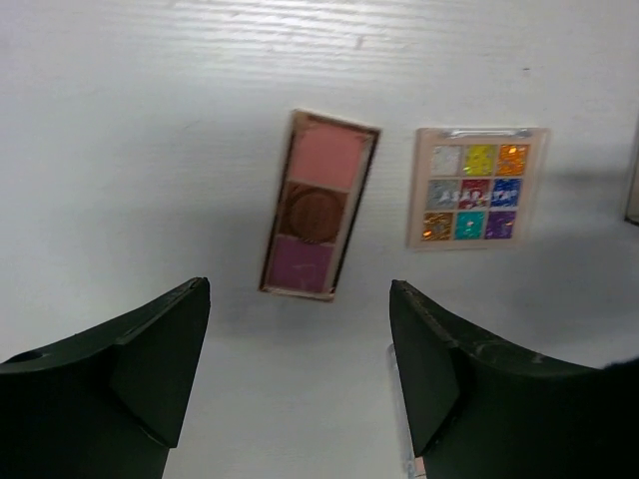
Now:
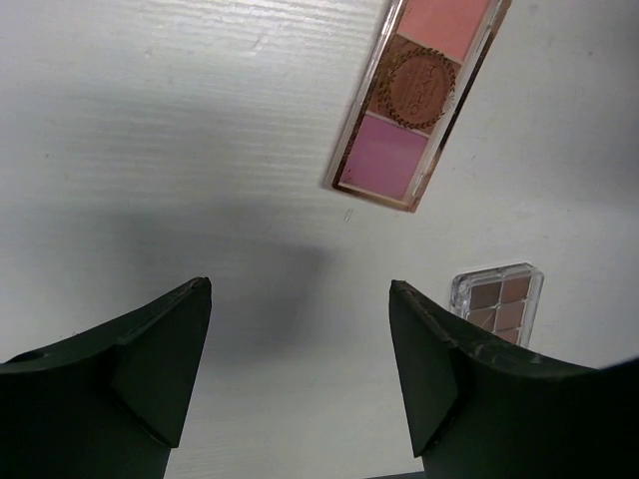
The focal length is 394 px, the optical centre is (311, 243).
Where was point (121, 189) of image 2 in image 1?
[109, 301]
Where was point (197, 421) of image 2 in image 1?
[189, 460]
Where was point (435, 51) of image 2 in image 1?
[323, 188]
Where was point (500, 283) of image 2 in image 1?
hidden
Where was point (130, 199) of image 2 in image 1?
[116, 306]
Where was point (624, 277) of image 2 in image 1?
[564, 337]
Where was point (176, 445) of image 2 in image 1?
on the gripper
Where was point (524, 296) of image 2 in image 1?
hidden
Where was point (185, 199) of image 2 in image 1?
hidden
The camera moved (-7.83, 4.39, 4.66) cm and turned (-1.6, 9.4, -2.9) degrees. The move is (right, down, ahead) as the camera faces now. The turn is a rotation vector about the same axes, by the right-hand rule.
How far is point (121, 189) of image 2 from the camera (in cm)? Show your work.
Match in image 1: (109, 301)
Lens distortion: small
Corrected for the turn = (109, 301) rotated by (1.6, -9.4, 2.9) degrees = (17, 282)
Shift in x = 17 - 121 = -104 px
Pixels from centre = 17 - 311 = -294 px
Depth = (focal length * move right - pixels from centre * move ahead) / shift = (394 * (-7.83) - (-294) * 4.66) / (-104) = (-3085.02 - (-1370.04)) / (-104) = -1714.98 / (-104) = 16.5 cm
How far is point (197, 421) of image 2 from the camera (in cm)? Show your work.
Match in image 1: (189, 460)
Lens distortion: small
Corrected for the turn = (189, 460) rotated by (1.6, -9.4, 2.9) degrees = (105, 452)
Shift in x = 105 - 197 = -92 px
Pixels from centre = 105 - 311 = -206 px
Depth = (focal length * move right - pixels from centre * move ahead) / shift = (394 * (-7.83) - (-206) * 4.66) / (-92) = (-3085.02 - (-959.96)) / (-92) = -2125.06 / (-92) = 23.1 cm
